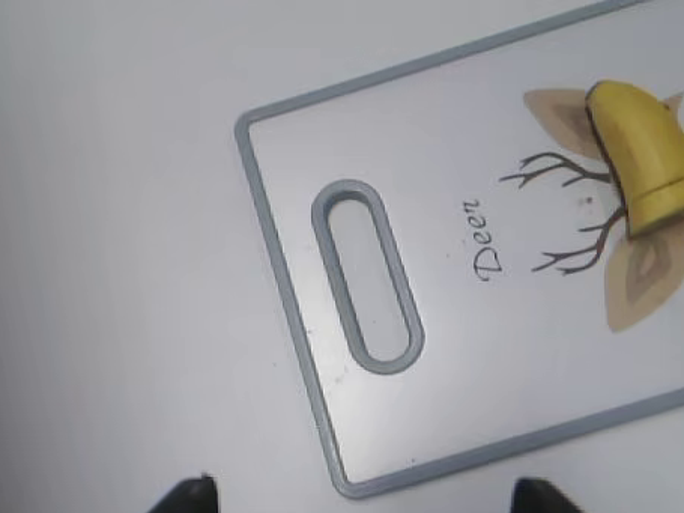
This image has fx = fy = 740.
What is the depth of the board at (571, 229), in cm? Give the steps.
Physical size ~ 21.5 cm
Opposite edges: (514, 30), (627, 420)
Apparent size = sqrt((627 - 514)**2 + (420 - 30)**2) = 406 px
Depth = focal length * physical size / apparent size = 740 * 21.5 / 406 = 39.2 cm
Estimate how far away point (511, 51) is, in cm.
40.1
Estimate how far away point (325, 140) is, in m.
0.399
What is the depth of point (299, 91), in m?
0.409
